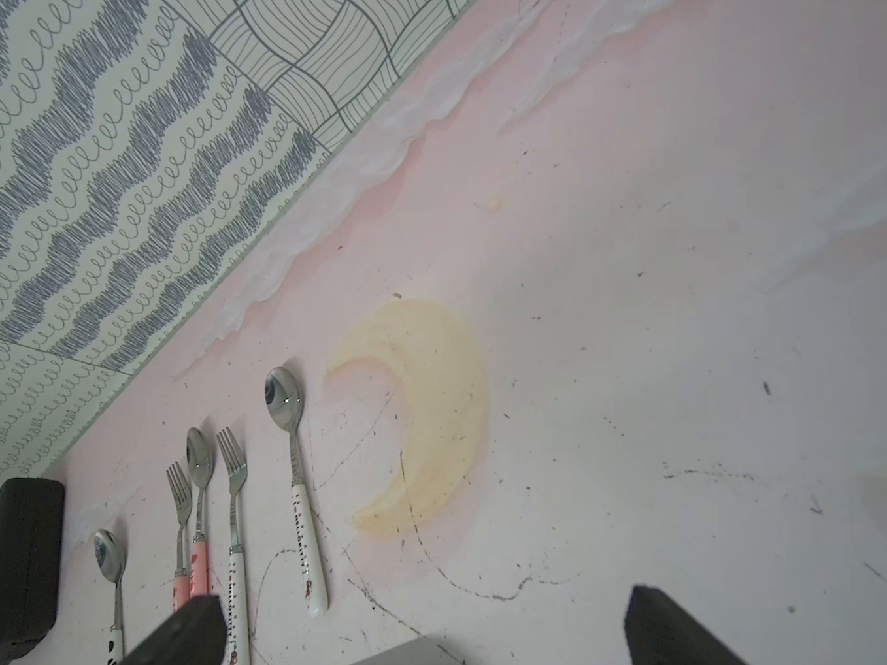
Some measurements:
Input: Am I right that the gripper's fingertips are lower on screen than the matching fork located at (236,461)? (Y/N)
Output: Y
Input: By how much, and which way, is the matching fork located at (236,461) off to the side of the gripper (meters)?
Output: 0.164 meters left
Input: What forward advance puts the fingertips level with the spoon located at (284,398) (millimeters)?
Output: 238 millimeters
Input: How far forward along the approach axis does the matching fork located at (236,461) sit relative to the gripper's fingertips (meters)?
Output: 0.247 meters
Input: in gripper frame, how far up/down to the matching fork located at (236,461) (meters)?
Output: 0.155 meters down
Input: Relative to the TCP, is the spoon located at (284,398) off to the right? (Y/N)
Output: N
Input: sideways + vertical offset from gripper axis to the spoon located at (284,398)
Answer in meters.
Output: 0.110 meters left; 0.090 meters down
